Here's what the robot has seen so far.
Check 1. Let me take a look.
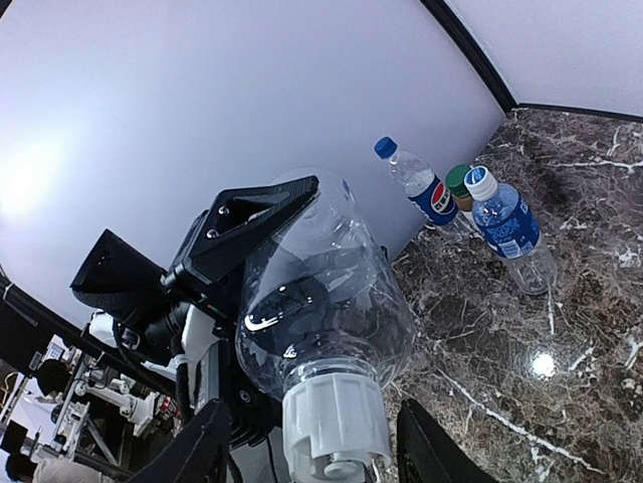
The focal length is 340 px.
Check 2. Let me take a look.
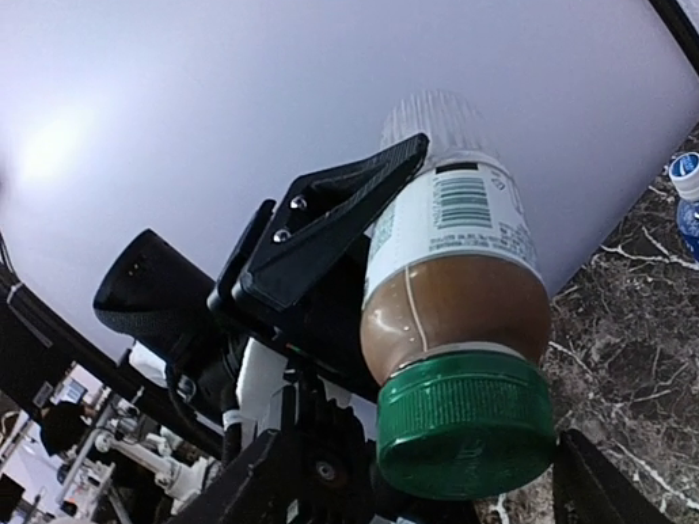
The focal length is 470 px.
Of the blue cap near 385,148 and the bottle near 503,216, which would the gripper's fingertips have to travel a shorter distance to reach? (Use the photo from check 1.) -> the bottle
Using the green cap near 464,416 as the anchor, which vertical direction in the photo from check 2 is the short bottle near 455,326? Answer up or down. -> up
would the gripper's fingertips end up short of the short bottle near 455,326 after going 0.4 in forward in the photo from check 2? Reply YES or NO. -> YES
